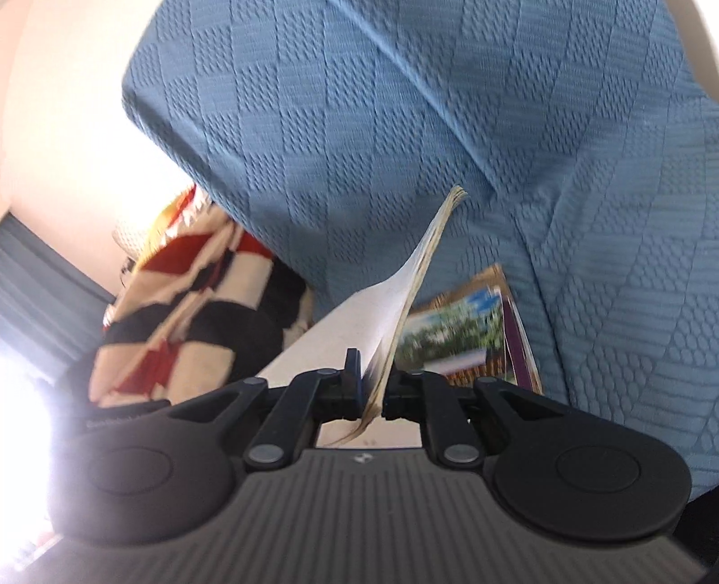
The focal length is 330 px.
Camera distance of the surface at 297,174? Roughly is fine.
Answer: About 41 centimeters.
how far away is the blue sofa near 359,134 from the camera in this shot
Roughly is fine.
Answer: The depth is 36 centimeters.
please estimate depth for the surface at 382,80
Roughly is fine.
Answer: 31 centimeters from the camera.
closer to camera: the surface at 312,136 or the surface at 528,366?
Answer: That's the surface at 528,366.
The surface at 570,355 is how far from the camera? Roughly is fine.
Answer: 23 centimeters from the camera.
